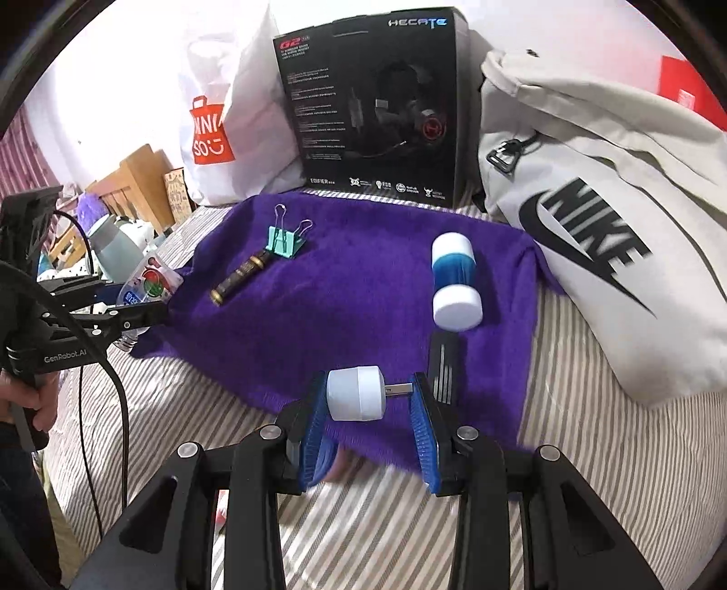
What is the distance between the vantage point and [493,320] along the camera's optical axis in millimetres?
203

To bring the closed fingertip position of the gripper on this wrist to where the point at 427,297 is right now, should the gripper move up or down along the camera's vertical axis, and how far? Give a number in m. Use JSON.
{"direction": "up", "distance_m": 0.045}

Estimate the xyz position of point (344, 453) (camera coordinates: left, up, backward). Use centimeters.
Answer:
(1.6, -9.4, -16.4)

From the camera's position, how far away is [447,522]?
0.127 meters

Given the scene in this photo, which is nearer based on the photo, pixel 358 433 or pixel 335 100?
pixel 358 433

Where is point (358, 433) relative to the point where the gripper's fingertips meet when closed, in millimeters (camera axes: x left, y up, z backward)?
(7, -29, -7)

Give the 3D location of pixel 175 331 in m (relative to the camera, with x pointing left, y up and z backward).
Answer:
(0.171, -0.021, -0.202)

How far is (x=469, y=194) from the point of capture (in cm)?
32.4

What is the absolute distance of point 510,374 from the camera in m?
0.153

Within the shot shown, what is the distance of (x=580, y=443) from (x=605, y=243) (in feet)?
0.462

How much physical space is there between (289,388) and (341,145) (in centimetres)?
28.0

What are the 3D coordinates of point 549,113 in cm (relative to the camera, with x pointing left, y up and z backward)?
(-14.3, 15.5, -14.7)

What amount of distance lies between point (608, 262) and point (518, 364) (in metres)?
0.100

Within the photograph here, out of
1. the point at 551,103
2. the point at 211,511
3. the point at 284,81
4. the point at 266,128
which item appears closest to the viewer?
the point at 211,511

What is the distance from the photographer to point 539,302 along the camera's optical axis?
214 millimetres

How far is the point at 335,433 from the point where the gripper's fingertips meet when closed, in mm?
37

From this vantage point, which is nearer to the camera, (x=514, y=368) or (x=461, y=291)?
(x=514, y=368)

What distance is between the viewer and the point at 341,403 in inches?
4.10

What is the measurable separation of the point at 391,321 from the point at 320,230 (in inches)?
5.62

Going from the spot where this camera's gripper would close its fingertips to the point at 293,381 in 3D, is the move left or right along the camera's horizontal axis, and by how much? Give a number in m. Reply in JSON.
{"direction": "left", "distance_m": 0.057}

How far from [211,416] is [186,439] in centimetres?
3.3

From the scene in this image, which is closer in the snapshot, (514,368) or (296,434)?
(296,434)

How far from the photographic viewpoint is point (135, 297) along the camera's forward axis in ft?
0.516

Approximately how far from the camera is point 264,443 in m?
0.068

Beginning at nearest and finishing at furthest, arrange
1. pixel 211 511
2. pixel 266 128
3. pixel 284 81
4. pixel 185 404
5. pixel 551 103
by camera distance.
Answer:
pixel 211 511, pixel 551 103, pixel 185 404, pixel 284 81, pixel 266 128

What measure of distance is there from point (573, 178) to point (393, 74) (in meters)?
0.194

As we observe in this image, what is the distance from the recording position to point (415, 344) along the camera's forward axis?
202 millimetres
